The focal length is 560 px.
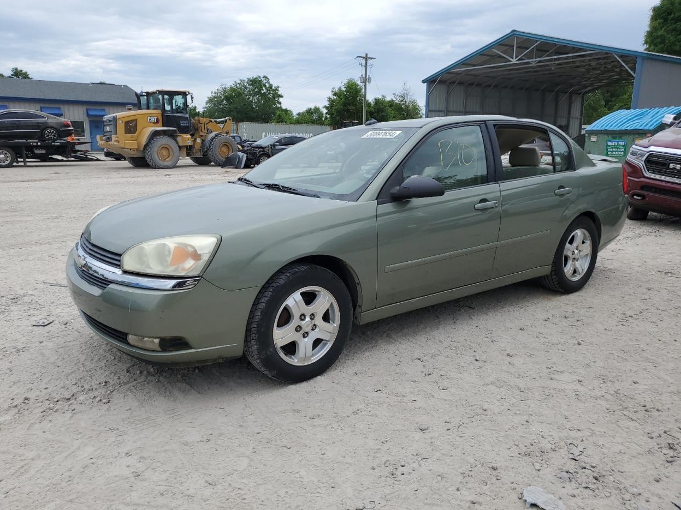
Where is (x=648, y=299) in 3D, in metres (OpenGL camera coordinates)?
(2.67, -0.39, -4.82)

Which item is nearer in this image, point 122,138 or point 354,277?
point 354,277

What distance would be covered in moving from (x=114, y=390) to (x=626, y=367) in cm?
309

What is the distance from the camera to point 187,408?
300 cm

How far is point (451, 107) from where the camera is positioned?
35.6 m

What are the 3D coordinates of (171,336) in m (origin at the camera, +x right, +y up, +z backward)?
(-0.86, -0.42, -2.84)

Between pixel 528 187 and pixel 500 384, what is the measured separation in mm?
1818

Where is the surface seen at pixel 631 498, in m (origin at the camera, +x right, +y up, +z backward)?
(1.18, -0.99, -2.26)

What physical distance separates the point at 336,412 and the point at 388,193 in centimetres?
141

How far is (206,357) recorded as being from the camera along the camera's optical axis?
116 inches

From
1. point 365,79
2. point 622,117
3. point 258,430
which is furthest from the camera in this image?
point 365,79

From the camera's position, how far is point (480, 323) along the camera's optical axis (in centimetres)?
427

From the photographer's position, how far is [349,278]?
11.3 ft

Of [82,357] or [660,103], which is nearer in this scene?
[82,357]

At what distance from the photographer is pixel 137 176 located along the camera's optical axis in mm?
17603

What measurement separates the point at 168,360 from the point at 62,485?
743 mm

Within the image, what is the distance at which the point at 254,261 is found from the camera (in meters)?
2.97

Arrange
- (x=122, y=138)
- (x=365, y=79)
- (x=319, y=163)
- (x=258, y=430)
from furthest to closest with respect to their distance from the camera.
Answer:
(x=365, y=79) > (x=122, y=138) > (x=319, y=163) > (x=258, y=430)

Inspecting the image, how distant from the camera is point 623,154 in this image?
1352cm

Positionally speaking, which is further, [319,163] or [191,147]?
[191,147]

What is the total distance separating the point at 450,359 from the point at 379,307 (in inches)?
22.6

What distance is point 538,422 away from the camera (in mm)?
2823

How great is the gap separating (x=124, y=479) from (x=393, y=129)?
2.88 metres
